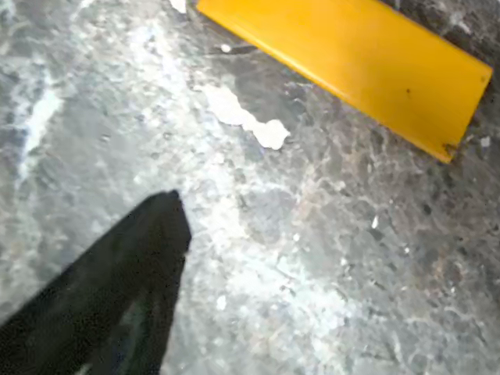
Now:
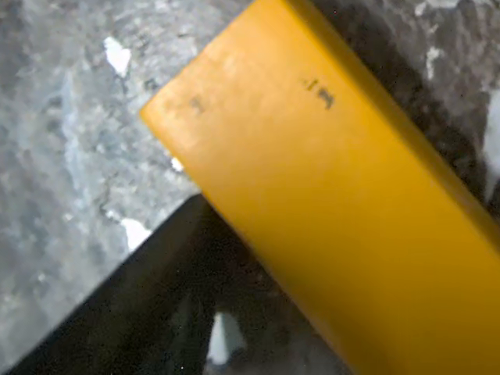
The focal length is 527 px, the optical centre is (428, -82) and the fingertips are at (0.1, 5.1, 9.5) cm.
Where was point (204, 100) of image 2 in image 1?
out of view
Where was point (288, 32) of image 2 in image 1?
out of view
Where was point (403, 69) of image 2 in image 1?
out of view
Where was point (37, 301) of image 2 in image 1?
[169, 150]
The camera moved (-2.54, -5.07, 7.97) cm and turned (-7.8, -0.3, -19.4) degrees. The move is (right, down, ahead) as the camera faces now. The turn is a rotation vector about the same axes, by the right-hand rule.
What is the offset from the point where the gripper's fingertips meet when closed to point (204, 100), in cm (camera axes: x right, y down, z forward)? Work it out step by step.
In image 1: out of view, so can't triangulate
Depth by eye ≈ 8.5 cm
Right of the camera ≈ -3.6 cm
Down from the camera ≈ 2.7 cm
From the fingertips = (right, down, depth) - fingertips = (-3.6, 2.7, 8.5) - (0.1, 5.1, 9.5) = (-3.7, -2.4, -1.0) cm
Between the fingers? no
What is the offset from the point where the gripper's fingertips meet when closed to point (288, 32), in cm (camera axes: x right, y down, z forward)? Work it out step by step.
In image 1: out of view, so can't triangulate
Depth by eye ≈ 8.6 cm
Right of the camera ≈ -2.3 cm
Down from the camera ≈ 1.7 cm
From the fingertips = (right, down, depth) - fingertips = (-2.3, 1.7, 8.6) - (0.1, 5.1, 9.5) = (-2.4, -3.4, -0.9) cm
Between the fingers? no
